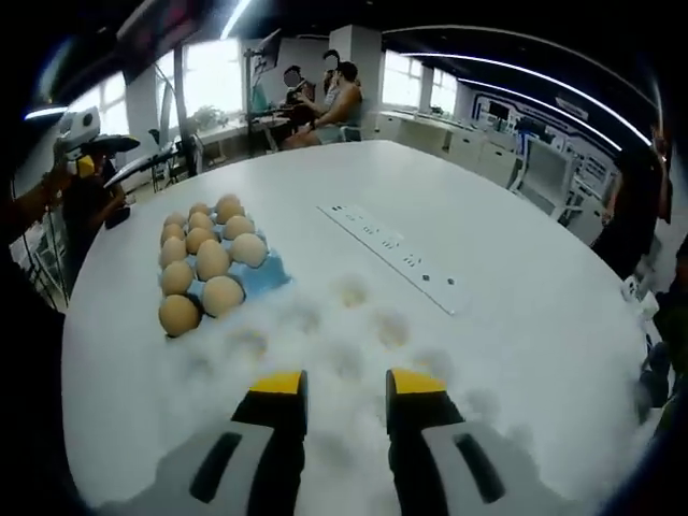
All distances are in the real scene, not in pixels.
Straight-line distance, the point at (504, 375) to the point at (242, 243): 303 mm.
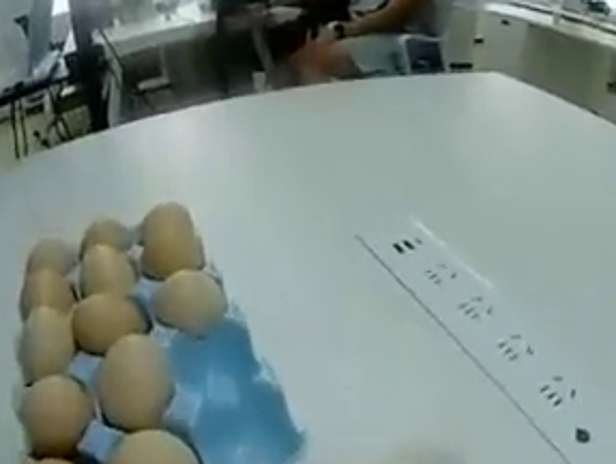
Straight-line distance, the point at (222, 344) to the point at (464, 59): 3495 mm.
